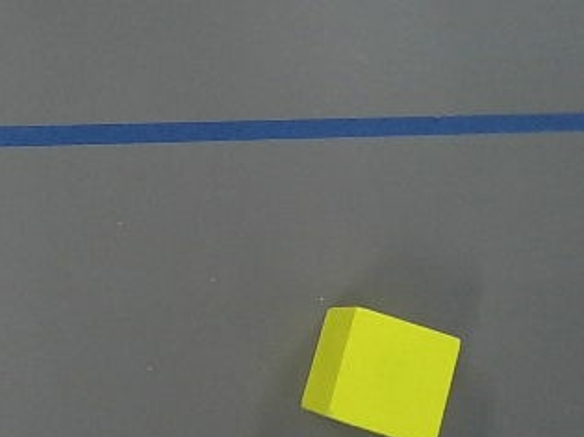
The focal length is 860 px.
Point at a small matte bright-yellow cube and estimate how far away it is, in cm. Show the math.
Pixel: (380, 373)
Endpoints: (316, 354), (447, 394)
Apparent size = sqrt((447 - 316)**2 + (394 - 354)**2) = 137 px
Real size ~ 6.3 cm
Distance = focal length * real size / apparent size = 860 * 6.3 / 137 = 39.5 cm
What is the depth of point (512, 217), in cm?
45.2
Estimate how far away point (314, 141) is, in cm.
44.0
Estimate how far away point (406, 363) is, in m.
0.382
